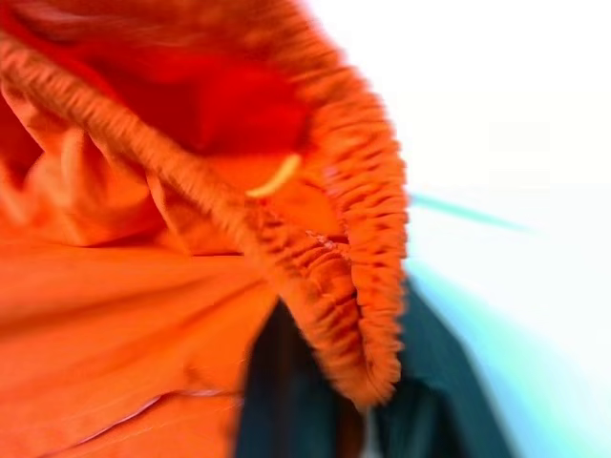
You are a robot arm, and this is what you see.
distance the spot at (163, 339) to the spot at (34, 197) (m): 0.05
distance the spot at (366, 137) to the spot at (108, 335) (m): 0.09
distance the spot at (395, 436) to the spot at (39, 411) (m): 0.10
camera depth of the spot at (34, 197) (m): 0.10
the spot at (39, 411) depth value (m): 0.11
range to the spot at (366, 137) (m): 0.07
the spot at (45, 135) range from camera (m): 0.08
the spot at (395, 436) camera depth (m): 0.06
